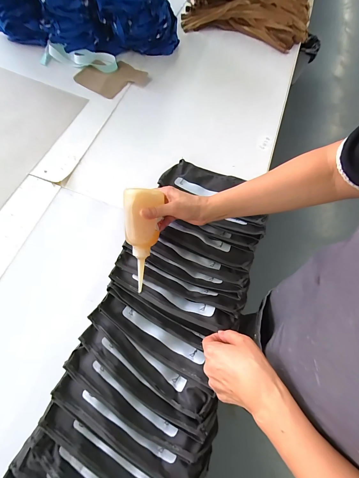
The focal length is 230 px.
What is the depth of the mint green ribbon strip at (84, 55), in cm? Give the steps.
Endpoints: (43, 53), (117, 68)
Real span: about 22.2 cm
Apparent span = sqrt((117 - 43)^2 + (68 - 53)^2) = 76 px
Depth = focal length * real span / apparent span = 230 * 22.2 / 76 = 67.2 cm
